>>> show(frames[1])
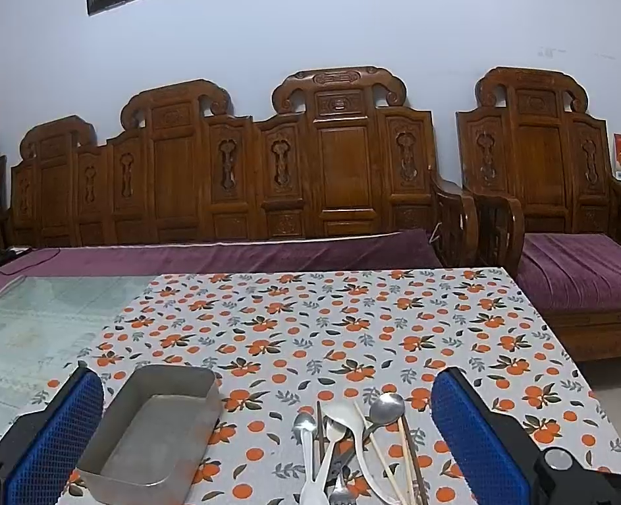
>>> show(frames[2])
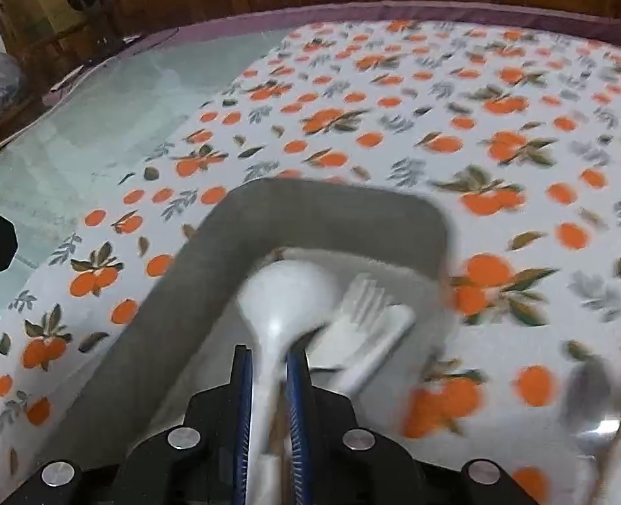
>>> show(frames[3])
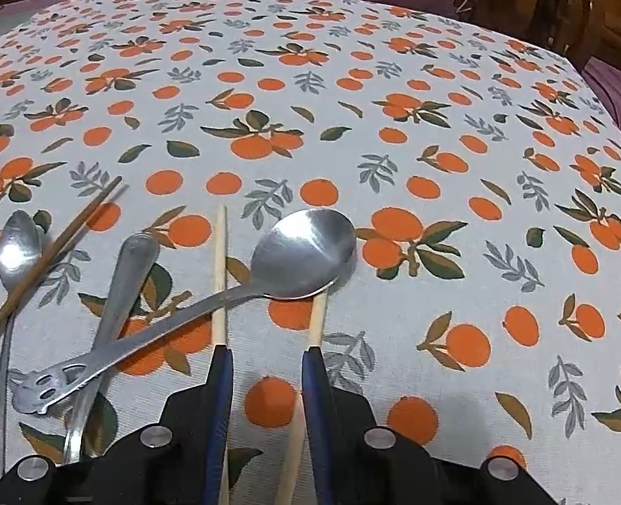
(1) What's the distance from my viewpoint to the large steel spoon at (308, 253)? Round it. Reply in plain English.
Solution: Estimated at 0.2 m.
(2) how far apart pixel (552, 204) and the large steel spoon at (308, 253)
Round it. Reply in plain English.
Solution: Straight line: 0.2 m.
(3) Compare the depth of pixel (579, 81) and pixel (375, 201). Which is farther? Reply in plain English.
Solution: That's pixel (579, 81).
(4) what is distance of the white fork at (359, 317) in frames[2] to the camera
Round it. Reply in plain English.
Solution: Roughly 0.2 m.
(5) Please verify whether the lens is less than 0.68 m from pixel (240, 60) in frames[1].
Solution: No.
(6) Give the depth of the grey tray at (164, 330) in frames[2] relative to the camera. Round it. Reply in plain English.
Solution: Depth: 0.2 m.
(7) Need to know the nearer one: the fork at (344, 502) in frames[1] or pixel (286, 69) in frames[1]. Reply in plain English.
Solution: Closer: the fork at (344, 502) in frames[1]
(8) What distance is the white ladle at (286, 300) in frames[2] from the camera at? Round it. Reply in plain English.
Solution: It's roughly 0.2 m from the lens.
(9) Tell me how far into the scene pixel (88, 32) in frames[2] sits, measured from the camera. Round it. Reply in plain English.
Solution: Looks like 1.4 m.
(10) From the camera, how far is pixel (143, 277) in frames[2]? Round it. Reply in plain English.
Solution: 0.3 m or so.
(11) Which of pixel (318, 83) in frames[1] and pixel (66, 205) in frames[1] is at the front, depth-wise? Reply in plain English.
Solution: It looks like pixel (318, 83) in frames[1] is nearer.
